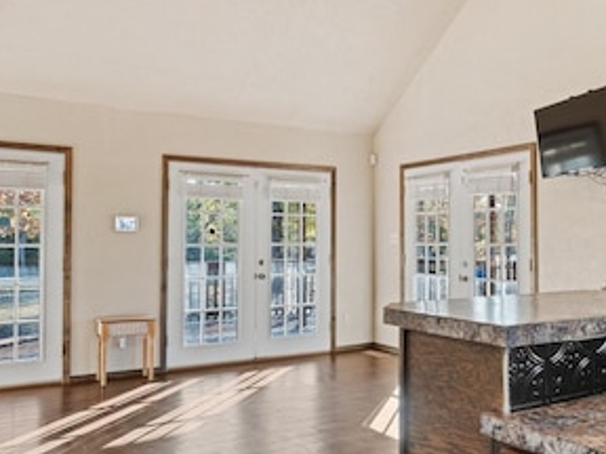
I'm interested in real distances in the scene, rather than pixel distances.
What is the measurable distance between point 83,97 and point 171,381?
272 cm

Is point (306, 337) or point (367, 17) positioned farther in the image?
point (306, 337)

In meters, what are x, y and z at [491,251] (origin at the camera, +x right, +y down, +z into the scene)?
(1.77, 0.23, 5.48)

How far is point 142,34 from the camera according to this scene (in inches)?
205

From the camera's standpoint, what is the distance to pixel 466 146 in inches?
225

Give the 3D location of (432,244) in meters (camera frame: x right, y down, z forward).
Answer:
(1.39, 0.19, 6.33)

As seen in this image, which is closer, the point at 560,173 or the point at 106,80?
the point at 560,173

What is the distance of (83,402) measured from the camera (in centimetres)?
511

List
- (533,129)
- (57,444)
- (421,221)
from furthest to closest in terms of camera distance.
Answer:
1. (421,221)
2. (533,129)
3. (57,444)

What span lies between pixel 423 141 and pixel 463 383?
518 centimetres

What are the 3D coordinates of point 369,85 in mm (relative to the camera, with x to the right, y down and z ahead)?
(724, -1472, 6370)

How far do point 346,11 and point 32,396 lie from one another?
4.21m

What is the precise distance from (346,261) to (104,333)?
2745mm

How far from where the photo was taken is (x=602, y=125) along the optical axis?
13.1ft

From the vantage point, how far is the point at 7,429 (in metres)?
4.42

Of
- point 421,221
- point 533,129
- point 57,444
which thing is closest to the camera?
point 57,444

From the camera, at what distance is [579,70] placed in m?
4.43

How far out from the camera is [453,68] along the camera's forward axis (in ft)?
19.1

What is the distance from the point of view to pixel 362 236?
23.7ft

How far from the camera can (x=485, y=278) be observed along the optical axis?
18.2ft

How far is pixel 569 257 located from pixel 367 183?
3094mm

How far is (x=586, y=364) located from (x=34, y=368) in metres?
5.32
